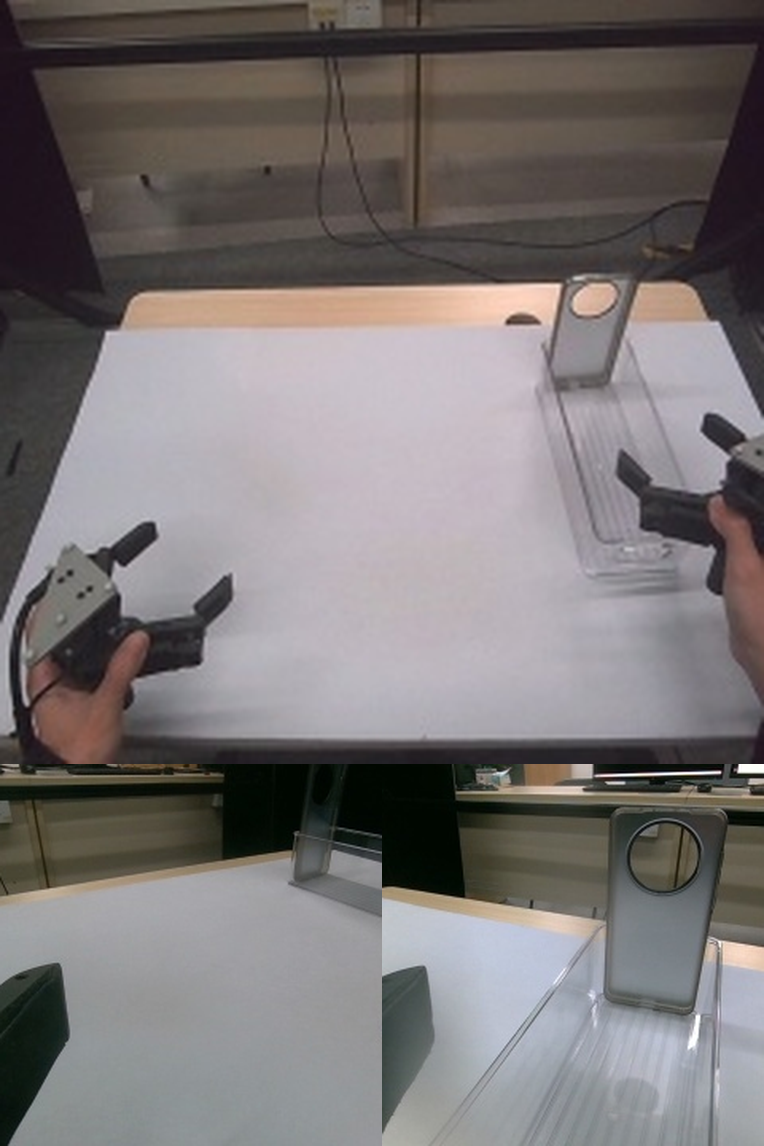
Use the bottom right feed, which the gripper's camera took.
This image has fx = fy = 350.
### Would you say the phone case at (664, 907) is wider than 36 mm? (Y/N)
Y

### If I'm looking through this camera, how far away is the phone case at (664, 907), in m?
0.266 m

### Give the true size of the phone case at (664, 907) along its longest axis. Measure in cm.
16.3 cm

